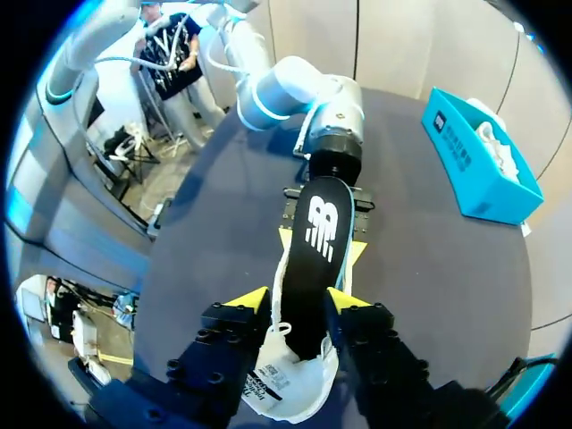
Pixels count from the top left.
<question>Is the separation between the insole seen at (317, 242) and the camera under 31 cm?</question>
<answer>Yes</answer>
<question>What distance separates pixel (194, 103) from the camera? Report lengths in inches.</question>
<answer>43.4 in</answer>
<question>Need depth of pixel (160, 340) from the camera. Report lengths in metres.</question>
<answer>0.213 m</answer>
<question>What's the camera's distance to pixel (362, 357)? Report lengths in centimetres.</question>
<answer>5.8 cm</answer>
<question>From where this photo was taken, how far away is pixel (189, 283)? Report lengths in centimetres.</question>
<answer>26.7 cm</answer>
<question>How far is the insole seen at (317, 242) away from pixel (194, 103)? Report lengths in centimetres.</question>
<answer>156.1 cm</answer>
